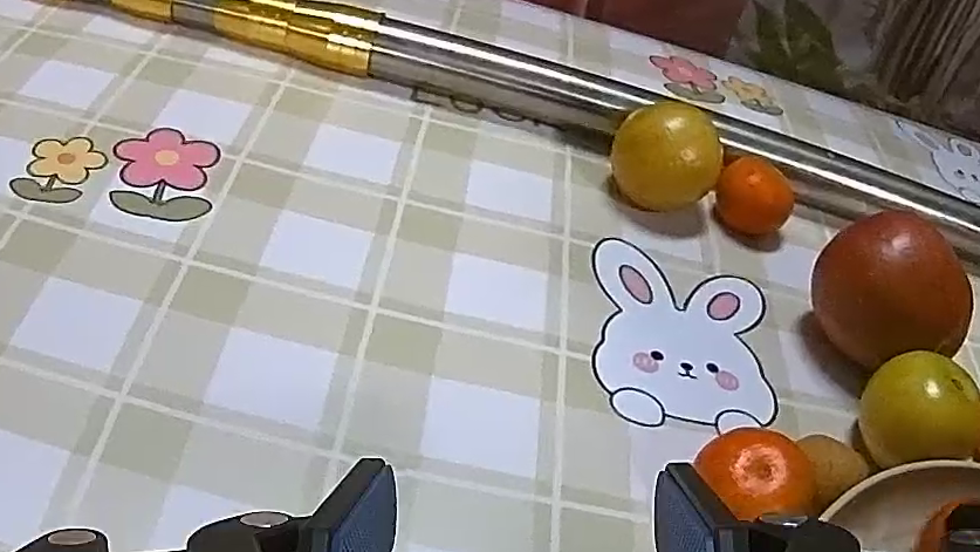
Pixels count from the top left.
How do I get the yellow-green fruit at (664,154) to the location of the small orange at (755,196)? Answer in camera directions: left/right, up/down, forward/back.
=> right: 44 millimeters, down: 15 millimeters, forward: 18 millimeters
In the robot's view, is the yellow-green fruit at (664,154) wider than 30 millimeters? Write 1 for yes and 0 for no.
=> 1
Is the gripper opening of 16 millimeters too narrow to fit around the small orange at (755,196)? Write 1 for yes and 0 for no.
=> 1
